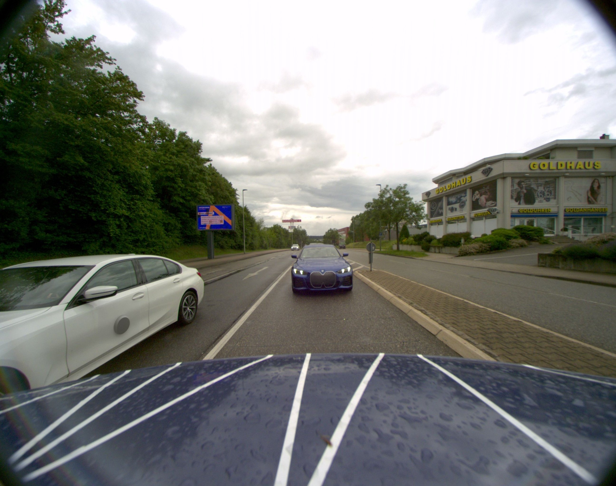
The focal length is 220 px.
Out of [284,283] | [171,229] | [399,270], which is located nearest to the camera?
[284,283]

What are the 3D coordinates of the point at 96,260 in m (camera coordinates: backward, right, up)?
(-15.77, -15.48, -1.11)

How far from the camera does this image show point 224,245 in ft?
123

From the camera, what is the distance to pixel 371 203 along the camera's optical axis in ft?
97.1

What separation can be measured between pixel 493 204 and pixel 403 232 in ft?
56.1

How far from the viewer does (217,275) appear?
12.0m

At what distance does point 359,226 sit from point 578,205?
177ft

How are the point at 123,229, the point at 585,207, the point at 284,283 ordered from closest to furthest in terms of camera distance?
the point at 284,283 < the point at 123,229 < the point at 585,207

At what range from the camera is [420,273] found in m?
11.0

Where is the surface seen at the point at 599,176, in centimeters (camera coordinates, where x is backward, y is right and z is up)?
(-2545, 3416, 815)

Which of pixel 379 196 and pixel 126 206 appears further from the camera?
pixel 379 196

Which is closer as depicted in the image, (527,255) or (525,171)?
(527,255)

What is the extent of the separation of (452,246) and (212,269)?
1043 inches

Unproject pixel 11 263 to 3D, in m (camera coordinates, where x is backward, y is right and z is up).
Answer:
(-11.71, -16.11, -0.95)

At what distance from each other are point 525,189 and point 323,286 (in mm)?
32715

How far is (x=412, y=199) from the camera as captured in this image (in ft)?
86.5

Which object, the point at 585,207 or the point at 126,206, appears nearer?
the point at 126,206

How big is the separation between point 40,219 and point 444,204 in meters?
45.1

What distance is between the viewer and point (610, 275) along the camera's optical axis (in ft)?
28.8

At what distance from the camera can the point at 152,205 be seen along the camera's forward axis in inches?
844

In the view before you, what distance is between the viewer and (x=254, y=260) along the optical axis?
912 inches

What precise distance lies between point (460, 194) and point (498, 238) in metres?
15.4

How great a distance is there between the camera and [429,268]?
41.8 ft
